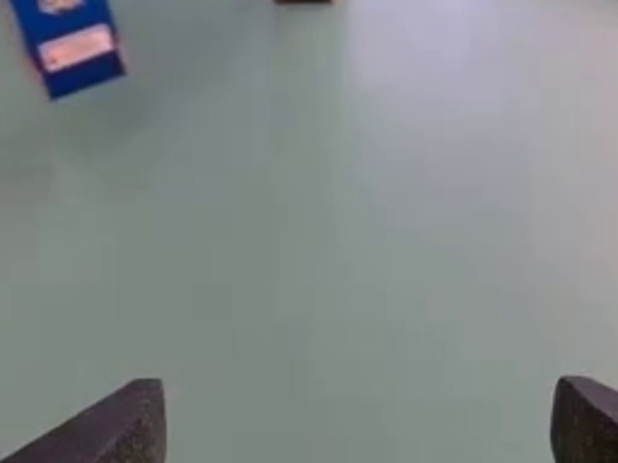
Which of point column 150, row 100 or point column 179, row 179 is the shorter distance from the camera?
point column 179, row 179
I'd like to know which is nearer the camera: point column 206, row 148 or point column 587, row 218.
point column 587, row 218
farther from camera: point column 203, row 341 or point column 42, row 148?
point column 42, row 148
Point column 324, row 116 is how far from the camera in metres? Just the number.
0.438
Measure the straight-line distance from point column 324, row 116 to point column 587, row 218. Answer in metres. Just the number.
0.154
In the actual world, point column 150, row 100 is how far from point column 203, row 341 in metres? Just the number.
0.205
